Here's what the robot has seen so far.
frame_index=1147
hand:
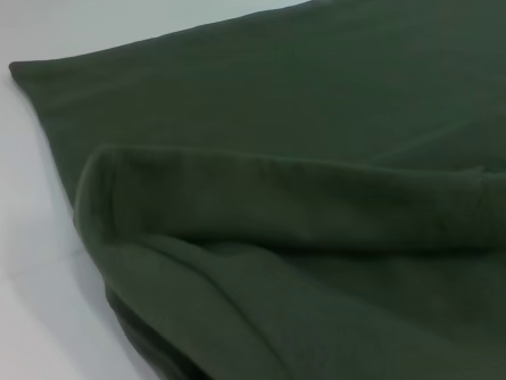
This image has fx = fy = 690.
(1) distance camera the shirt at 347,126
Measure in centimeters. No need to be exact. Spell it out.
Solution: forty centimetres
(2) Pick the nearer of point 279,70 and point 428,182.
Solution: point 428,182
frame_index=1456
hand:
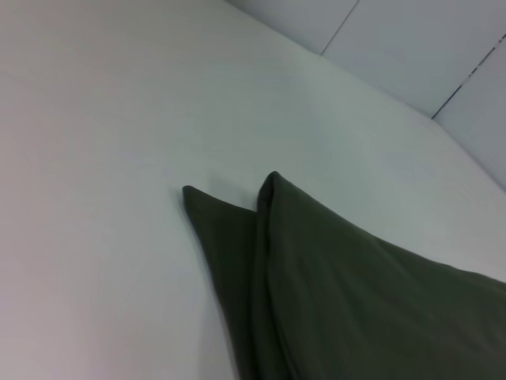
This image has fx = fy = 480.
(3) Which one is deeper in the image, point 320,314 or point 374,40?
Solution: point 374,40
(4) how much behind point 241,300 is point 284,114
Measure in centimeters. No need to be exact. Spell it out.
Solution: thirty-two centimetres
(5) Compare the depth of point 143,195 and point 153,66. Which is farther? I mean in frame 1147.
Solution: point 153,66
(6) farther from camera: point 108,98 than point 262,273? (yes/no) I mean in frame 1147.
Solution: yes
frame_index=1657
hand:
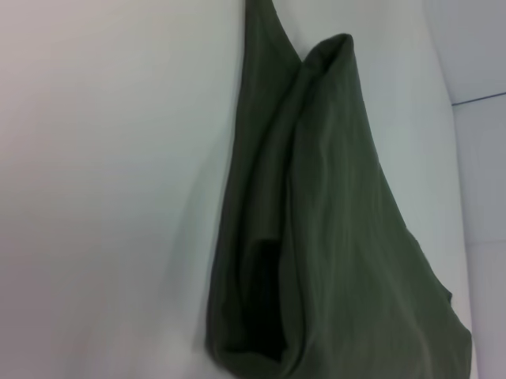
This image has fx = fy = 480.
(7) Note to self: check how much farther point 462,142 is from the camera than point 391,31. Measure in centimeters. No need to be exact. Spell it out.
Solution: fifty-one centimetres
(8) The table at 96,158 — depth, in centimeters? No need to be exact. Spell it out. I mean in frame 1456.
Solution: thirty-one centimetres
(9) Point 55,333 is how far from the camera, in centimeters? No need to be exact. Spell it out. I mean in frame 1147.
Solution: twenty-eight centimetres
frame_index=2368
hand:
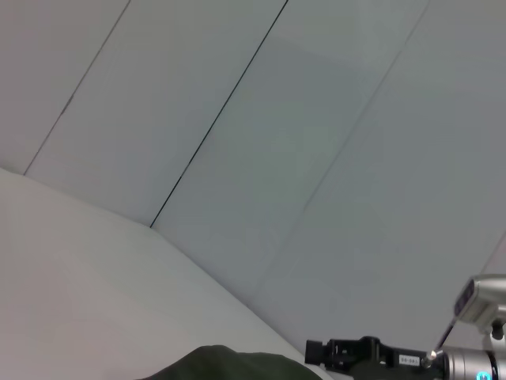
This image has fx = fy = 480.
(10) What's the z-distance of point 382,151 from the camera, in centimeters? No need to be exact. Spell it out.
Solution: one hundred six centimetres
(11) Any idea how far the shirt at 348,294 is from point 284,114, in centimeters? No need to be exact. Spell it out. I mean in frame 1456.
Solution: thirty-one centimetres
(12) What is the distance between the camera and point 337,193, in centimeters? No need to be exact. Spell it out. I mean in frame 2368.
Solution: one hundred eight centimetres
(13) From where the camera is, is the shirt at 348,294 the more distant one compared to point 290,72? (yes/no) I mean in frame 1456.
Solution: no
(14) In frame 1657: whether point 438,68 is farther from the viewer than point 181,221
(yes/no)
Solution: yes
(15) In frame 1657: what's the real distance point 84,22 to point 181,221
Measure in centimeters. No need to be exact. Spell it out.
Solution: eight centimetres
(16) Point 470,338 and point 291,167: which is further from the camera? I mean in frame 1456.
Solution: point 291,167
